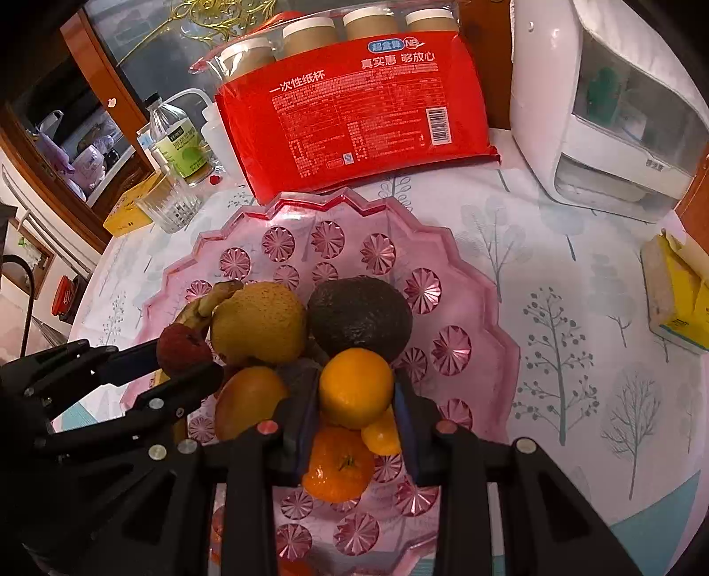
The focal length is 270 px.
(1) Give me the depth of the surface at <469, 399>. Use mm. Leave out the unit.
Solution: 128
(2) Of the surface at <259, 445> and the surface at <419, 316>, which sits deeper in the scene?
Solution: surface at <419, 316>
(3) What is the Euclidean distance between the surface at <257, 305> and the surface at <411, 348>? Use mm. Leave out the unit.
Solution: 102
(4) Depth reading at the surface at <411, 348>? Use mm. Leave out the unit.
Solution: 172
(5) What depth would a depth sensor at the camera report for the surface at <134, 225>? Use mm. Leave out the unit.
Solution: 383
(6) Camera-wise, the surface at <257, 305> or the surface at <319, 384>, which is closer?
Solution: surface at <319, 384>
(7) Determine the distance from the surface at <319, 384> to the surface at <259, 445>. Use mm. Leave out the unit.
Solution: 42
